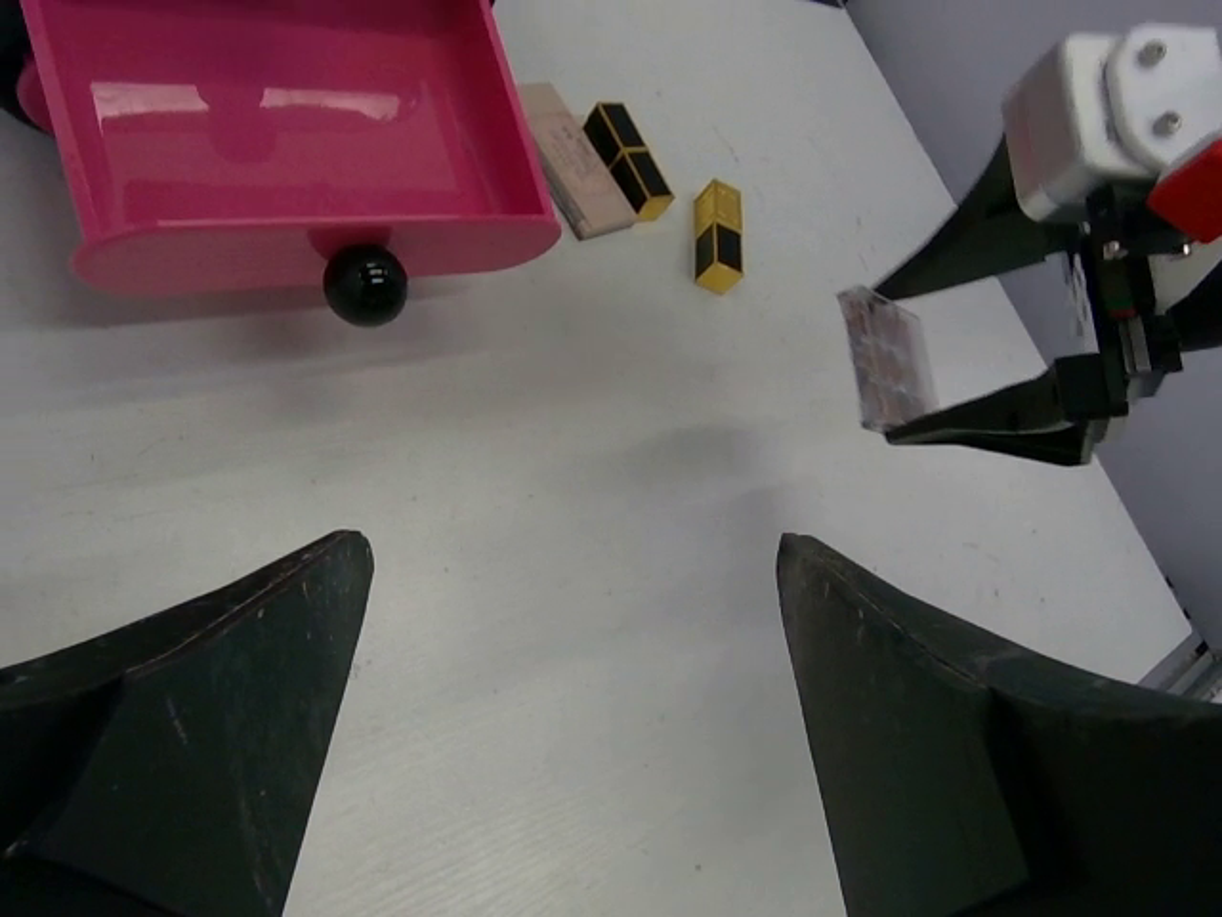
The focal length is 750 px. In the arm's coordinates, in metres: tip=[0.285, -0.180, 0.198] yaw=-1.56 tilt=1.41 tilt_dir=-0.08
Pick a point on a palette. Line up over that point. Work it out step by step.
Palette: at (888, 356)
Where the gripper would land: (354, 703)
Error right in the image ≈ 0.193 m
Error up in the image ≈ 0.156 m
Image right, in the arm's axes = (cos(yaw), sin(yaw)) = (cos(-1.56), sin(-1.56)) = (0.011, -1.000)
Image up, in the arm's axes = (-sin(yaw), cos(yaw)) = (1.000, 0.011)
Move = error right × image right + error up × image up = 0.193 × (0.011, -1.000) + 0.156 × (1.000, 0.011) = (0.158, -0.191) m
Goal = tip + move = (0.285, -0.180) + (0.158, -0.191) = (0.443, -0.371) m
Distance to move = √(0.158² + (-0.191)²) = 0.248 m
Lined up already (within 0.02 m)? 0.248 ≥ 0.02, so no
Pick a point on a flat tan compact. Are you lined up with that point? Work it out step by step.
Flat tan compact: at (575, 157)
Where the gripper would land: (354, 703)
Error right in the image ≈ 0.074 m
Error up in the image ≈ 0.322 m
Image right, in the arm's axes = (cos(yaw), sin(yaw)) = (cos(-1.56), sin(-1.56)) = (0.011, -1.000)
Image up, in the arm's axes = (-sin(yaw), cos(yaw)) = (1.000, 0.011)
Move = error right × image right + error up × image up = 0.074 × (0.011, -1.000) + 0.322 × (1.000, 0.011) = (0.323, -0.070) m
Goal = tip + move = (0.285, -0.180) + (0.323, -0.070) = (0.608, -0.250) m
Distance to move = √(0.323² + (-0.070)²) = 0.330 m
Lined up (within 0.02 m)? 0.330 ≥ 0.02, so no
